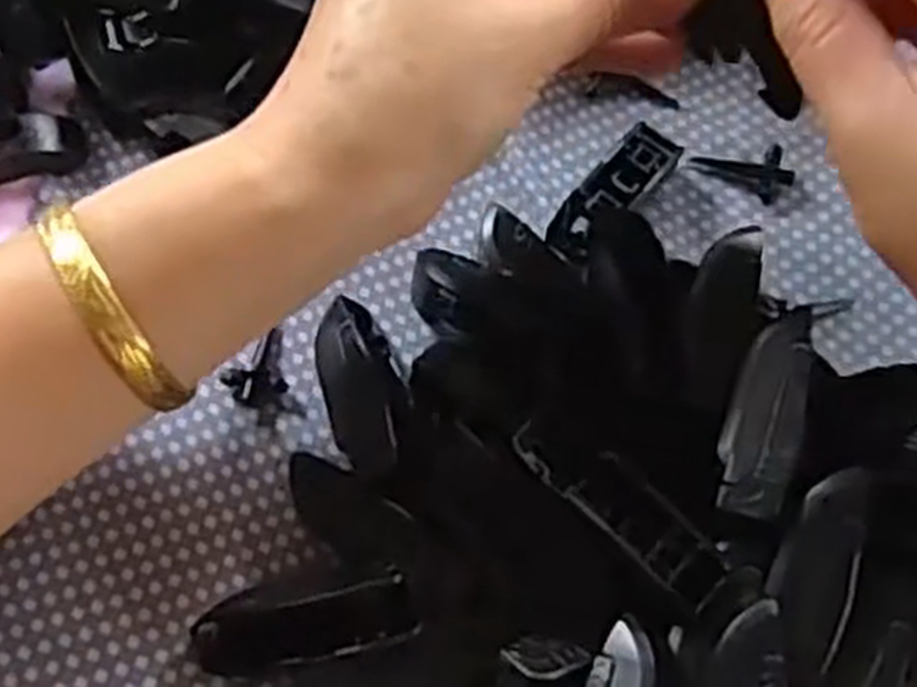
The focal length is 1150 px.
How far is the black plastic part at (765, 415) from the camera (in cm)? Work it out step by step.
Endpoints: (793, 311), (741, 516)
Physical span ~ 5.0 cm
Span in the image = sqrt((793 - 741)**2 + (516 - 311)**2) = 211 px
Depth = focal length * physical span / span in the image = 1150 * 5.0 / 211 = 27.3 cm
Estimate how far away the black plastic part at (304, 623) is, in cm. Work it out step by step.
Endpoints: (191, 642), (409, 594)
Physical span ~ 5.4 cm
Span in the image = sqrt((409 - 191)**2 + (642 - 594)**2) = 223 px
Depth = focal length * physical span / span in the image = 1150 * 5.4 / 223 = 27.8 cm
